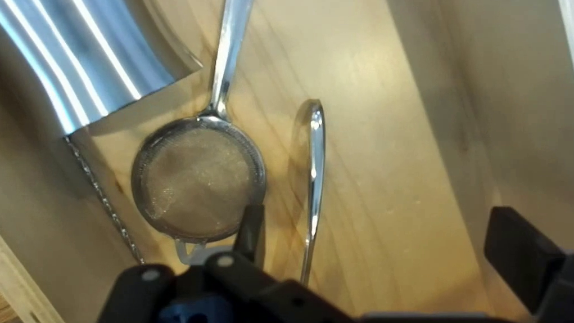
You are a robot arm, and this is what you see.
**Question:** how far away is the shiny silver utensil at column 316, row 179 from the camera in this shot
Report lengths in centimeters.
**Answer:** 25.9

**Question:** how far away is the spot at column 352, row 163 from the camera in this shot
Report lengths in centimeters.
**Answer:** 26.6

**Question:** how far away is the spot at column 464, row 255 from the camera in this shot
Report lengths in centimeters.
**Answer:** 29.7

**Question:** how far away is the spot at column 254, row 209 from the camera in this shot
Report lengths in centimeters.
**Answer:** 15.0

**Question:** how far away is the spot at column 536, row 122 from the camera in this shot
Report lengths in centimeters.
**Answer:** 22.6

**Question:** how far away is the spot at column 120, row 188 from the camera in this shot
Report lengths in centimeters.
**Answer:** 23.7

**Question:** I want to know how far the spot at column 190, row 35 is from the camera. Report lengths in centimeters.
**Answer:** 23.0

